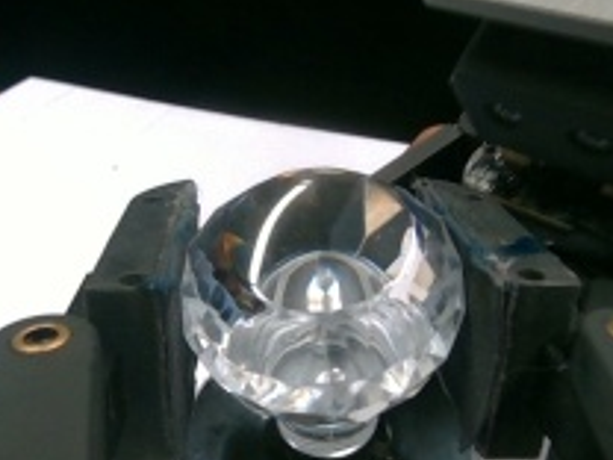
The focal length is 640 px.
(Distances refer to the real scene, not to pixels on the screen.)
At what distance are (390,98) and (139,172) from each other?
1.613ft

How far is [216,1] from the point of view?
937 millimetres

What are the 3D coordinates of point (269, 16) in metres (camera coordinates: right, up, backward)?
(-0.053, 0.294, -0.907)

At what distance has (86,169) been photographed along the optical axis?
0.464 m

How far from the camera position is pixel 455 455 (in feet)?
0.333

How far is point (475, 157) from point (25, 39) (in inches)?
47.42

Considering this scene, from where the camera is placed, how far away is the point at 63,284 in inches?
13.71

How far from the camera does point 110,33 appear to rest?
3.469ft

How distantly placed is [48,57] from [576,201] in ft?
3.887

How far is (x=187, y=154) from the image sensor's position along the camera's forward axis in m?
0.497

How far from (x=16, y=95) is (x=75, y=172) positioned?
16.3 cm

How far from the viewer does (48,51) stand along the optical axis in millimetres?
1153

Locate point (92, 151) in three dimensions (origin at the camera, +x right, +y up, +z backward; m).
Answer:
(-0.164, 0.060, -0.489)

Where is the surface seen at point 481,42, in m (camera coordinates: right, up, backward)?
(0.034, 0.037, -0.131)

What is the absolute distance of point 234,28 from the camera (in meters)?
0.942

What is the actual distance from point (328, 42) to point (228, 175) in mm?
473

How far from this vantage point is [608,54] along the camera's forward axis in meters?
0.121
